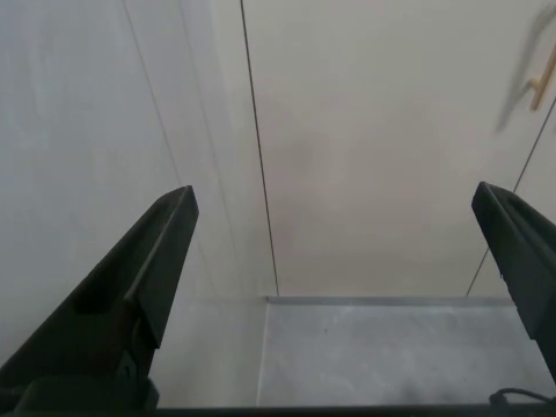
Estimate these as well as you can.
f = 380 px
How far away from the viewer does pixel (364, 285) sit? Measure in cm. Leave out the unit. 72.5
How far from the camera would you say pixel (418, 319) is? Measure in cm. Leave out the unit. 83.7
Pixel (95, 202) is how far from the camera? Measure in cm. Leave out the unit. 21.8
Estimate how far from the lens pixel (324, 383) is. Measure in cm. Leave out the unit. 76.7
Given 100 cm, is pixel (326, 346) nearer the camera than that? Yes.
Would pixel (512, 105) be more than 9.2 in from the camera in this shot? Yes.
